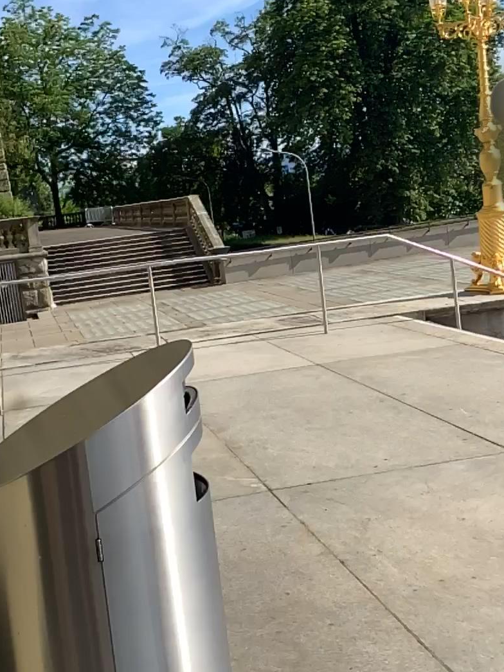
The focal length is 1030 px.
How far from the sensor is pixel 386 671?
3.30 m

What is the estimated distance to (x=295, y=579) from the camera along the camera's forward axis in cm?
411

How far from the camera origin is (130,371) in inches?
83.3

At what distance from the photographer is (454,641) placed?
3459 mm

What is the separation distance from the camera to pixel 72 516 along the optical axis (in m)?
1.87

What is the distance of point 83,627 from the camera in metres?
1.89

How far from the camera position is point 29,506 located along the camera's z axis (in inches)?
73.0

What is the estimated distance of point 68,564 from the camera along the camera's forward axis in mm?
1878
